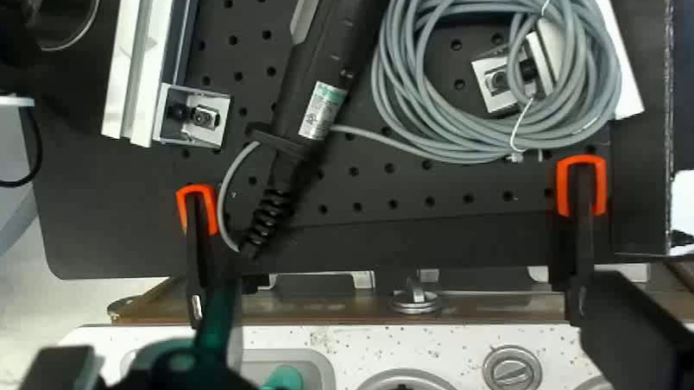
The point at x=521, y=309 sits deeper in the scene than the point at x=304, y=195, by 17.3cm.
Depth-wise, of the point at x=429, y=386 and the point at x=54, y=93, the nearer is the point at x=54, y=93.
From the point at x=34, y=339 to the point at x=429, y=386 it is 104.7cm.
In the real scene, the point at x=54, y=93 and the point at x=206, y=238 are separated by 17.1cm, point to point.
